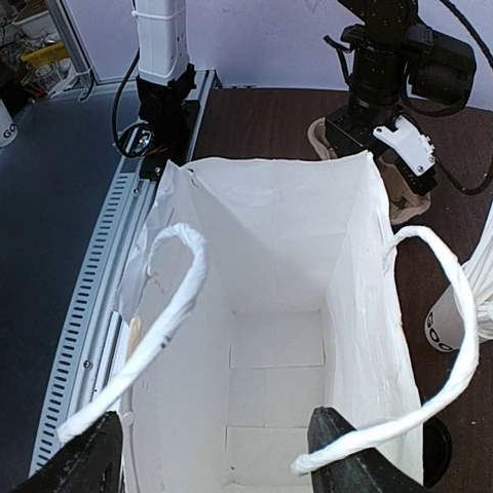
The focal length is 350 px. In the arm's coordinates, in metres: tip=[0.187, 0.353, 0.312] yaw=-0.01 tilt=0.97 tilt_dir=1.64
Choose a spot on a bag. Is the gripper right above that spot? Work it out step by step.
Bag: pixel (290, 333)
Where the gripper would land: (247, 435)
Error right in the image ~ 0.055 m
Error up in the image ~ 0.115 m
Image right, in the arm's axes = (cos(yaw), sin(yaw)) = (cos(-0.01), sin(-0.01)) = (1.000, -0.010)
Image up, in the arm's axes = (-sin(yaw), cos(yaw)) = (0.010, 1.000)
Move = error right * image right + error up * image up = 0.055 * (1.000, -0.010) + 0.115 * (0.010, 1.000) = (0.056, 0.114) m
New position = tip + move = (0.187, 0.353) + (0.056, 0.114) = (0.243, 0.467) m
Distance to move = sqrt(0.056**2 + 0.114**2) = 0.127 m
Lined up (within 0.02 m)? 0.127 >= 0.02, so no
